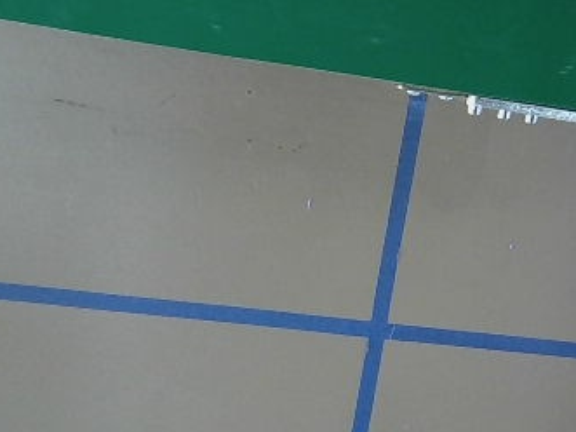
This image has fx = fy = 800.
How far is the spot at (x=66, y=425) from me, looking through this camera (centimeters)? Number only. 49.0
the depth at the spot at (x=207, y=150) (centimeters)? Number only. 44.5
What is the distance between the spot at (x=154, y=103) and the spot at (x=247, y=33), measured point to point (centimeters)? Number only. 9.9
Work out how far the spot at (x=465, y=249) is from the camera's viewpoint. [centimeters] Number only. 46.5
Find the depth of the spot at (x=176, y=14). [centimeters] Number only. 35.5
